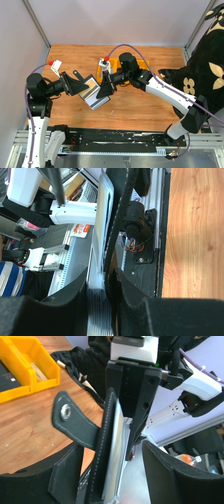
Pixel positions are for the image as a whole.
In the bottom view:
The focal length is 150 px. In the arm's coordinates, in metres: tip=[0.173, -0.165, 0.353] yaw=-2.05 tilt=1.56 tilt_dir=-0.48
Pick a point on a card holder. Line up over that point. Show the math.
Card holder: pixel (103, 441)
Spot straight below the gripper: (13, 498)
Gap right in the picture ~ -0.027 m (measured parallel to the ground, though from here the point appears right of the landing spot)
Gap up in the picture ~ -0.023 m (measured parallel to the ground, though from here the point appears above the landing spot)
Picture right, in the arm's axes = (cos(yaw), sin(yaw)) = (cos(-2.05), sin(-2.05)) = (-0.461, -0.887)
Picture up, in the arm's axes = (-sin(yaw), cos(yaw)) = (0.887, -0.461)
Move = gap right * picture right + gap up * picture up = -0.027 * (-0.461, -0.887) + (-0.023) * (0.887, -0.461) = (-0.008, 0.035) m
Goal = tip + move = (0.173, -0.165) + (-0.008, 0.035) = (0.165, -0.130) m
Distance to move = sqrt((-0.008)**2 + 0.035**2) = 0.036 m
Lined up already (within 0.02 m)? 0.036 >= 0.02, so no
